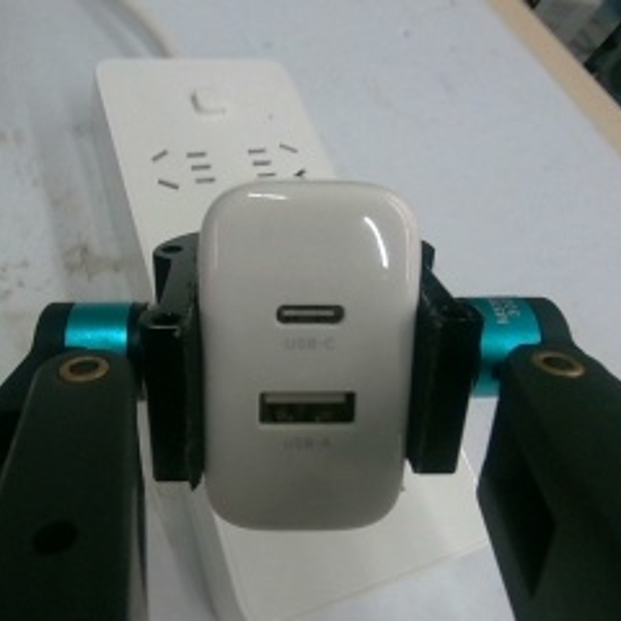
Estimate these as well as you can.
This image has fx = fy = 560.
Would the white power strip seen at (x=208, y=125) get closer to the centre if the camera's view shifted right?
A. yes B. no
B
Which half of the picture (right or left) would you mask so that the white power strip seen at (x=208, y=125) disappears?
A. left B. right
A
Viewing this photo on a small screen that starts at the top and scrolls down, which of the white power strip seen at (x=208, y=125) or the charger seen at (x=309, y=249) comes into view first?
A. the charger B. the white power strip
B
